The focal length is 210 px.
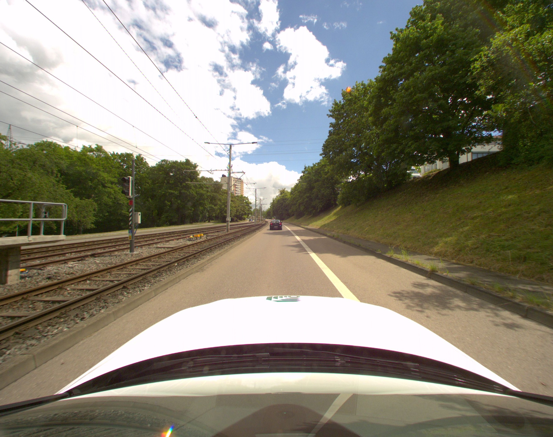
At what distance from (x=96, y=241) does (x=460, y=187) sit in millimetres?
23118

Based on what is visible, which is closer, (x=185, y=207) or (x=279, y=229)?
(x=279, y=229)

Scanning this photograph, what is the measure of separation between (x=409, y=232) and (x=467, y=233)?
2.83 meters

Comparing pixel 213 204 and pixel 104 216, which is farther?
pixel 213 204

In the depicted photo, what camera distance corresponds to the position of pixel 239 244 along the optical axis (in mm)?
12487

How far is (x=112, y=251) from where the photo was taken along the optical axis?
31.3 feet

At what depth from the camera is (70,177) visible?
39.8 m

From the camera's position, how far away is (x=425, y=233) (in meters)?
8.73

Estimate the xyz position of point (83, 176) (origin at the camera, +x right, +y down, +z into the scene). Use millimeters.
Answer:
(-38386, -7846, 40269)

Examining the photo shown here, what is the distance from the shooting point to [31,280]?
541 centimetres

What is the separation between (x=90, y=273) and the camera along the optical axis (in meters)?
5.71

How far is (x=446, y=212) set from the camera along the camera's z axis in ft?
31.8

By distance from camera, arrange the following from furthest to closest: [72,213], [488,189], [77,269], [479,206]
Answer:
[72,213] → [488,189] → [479,206] → [77,269]

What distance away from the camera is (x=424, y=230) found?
29.8 ft

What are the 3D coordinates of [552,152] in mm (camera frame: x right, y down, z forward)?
(11078, -2609, 8422)

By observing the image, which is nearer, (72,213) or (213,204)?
(72,213)

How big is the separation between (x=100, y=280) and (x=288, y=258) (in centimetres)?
567

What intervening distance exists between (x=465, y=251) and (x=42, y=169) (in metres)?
35.8

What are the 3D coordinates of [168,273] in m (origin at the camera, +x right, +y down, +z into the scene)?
(-3.07, 1.51, 5.65)

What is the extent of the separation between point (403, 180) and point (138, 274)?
25658 millimetres

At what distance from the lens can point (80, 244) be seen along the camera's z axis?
12819 mm

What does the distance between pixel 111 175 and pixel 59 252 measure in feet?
162

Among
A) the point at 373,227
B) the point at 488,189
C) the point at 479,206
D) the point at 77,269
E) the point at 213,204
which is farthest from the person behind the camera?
the point at 213,204
